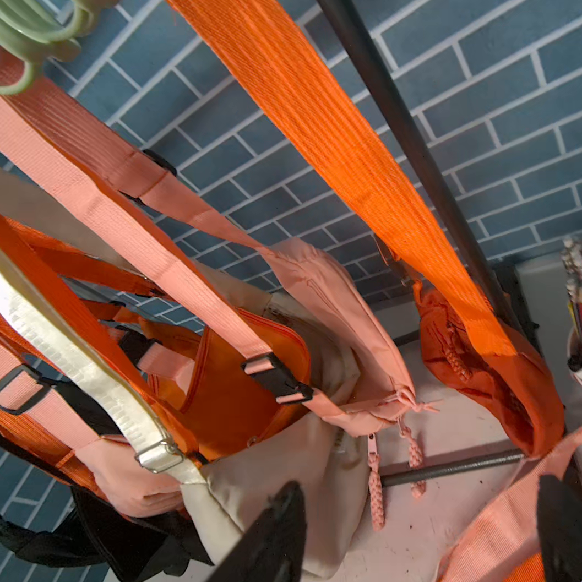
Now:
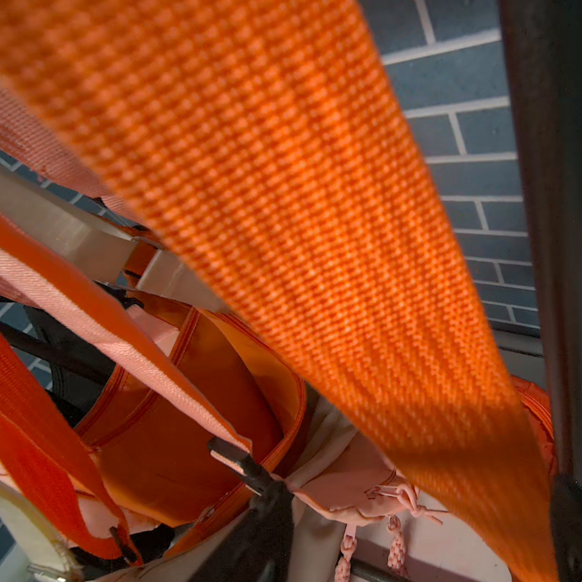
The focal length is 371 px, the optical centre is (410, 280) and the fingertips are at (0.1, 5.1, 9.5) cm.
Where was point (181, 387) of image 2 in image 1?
[217, 295]
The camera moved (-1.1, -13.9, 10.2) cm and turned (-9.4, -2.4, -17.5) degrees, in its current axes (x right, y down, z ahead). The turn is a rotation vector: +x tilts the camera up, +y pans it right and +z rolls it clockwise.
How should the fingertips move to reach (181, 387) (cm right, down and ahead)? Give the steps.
In image 1: (217, 295)
Lens distortion: small
With the camera's turn undone = (217, 295) rotated by (9.4, 2.4, 17.5) degrees = (246, 179)
Shift in y = 179 - 387 = -208 px
Pixels from centre = 179 - 280 = -101 px
Depth = (focal length · move down - pixels from centre · move ahead) / shift = (371 · (-13.9) - (-101) · 10.2) / (-208) = (-5156.9 - (-1030.2)) / (-208) = -4126.7 / (-208) = 19.8 cm
Right of the camera ≈ -12.2 cm
Down from the camera ≈ 5.3 cm
From the fingertips = (right, down, depth) - fingertips = (-12.2, 5.3, 19.8) - (0.1, 5.1, 9.5) = (-12.3, 0.2, 10.3) cm
Between the fingers? no
